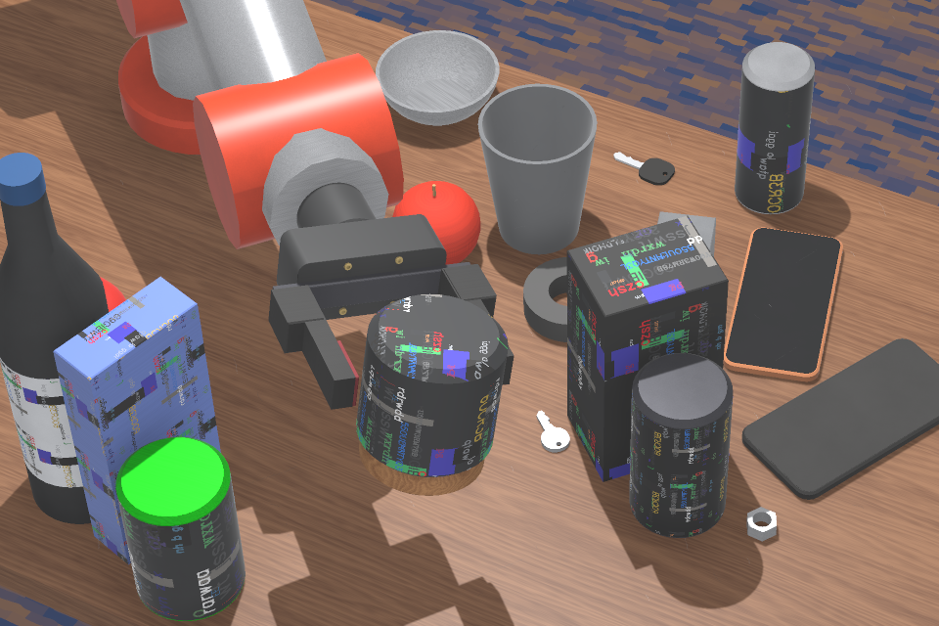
<question>i need the depth for the bowl near <437, 76>
(in meters) Use a full sentence.</question>
<answer>The bowl near <437, 76> appears at a camera distance of 2.05m.</answer>
<question>Estimate the real-world distance between the bowl near <437, 76> and the spot at <110, 316>. (in meters) Use a full sentence.</question>
<answer>Taking depth into account, the bowl near <437, 76> and the spot at <110, 316> are 0.51m apart.</answer>
<question>What's the camera's distance to the spot at <847, 43>? (in meters) Use a full sentence.</question>
<answer>Relative to the camera, the spot at <847, 43> sits at a depth of 3.20m.</answer>
<question>Judging from the image, how far is the can near <181, 528> from the spot at <669, 517>? (in meters) Use a full sentence.</question>
<answer>Between the can near <181, 528> and the spot at <669, 517>, the distance is 0.33m.</answer>
<question>Estimate depth: the key near <649, 168>. (in meters) Use a full sentence.</question>
<answer>The scene depth at the key near <649, 168> is 1.97m.</answer>
<question>The spot at <790, 624> — depth? (in meters) Use a full sentence.</question>
<answer>The spot at <790, 624> lies at roughly 1.67m from the camera.</answer>
<question>Estimate how far from the lens the spot at <110, 316> is. (in meters) Use a full sentence.</question>
<answer>From the viewpoint of this photo, the spot at <110, 316> is 1.62m away.</answer>
